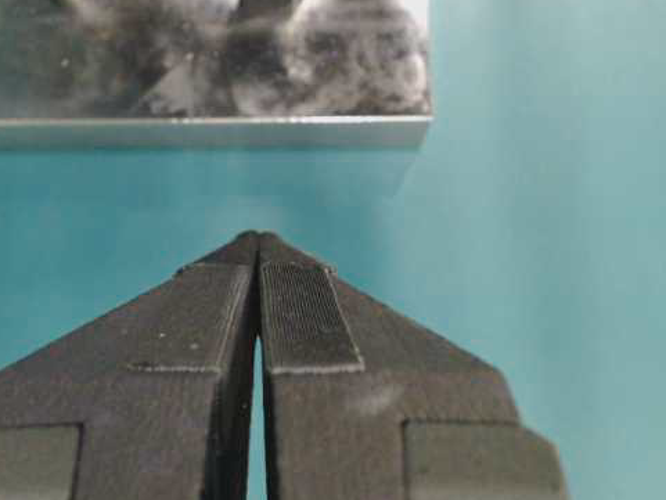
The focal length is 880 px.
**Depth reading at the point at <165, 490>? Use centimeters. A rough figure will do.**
Approximately 7 centimetres.

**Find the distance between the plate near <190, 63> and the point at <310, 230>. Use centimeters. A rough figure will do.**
Approximately 7 centimetres.

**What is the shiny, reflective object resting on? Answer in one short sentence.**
It is resting on a blue-green surface.

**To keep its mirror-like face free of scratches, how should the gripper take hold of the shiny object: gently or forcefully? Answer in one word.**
Gently

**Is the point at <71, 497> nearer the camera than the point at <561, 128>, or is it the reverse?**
The point at <71, 497>.

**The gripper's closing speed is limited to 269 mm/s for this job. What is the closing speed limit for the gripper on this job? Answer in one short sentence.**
The closing speed limit is 269 mm/s.

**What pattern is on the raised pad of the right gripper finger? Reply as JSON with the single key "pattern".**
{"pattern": "fine parallel lines"}

